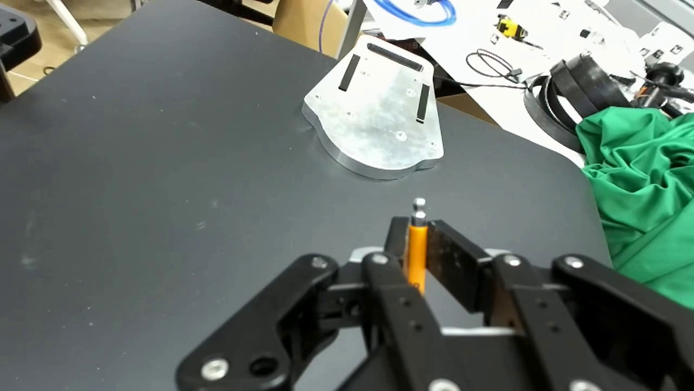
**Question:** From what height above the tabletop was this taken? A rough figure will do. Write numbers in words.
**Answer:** three hundred twenty-five millimetres

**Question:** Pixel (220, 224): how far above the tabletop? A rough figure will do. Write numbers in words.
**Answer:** zero millimetres

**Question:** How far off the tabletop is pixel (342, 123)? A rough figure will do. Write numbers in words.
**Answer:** eighteen millimetres

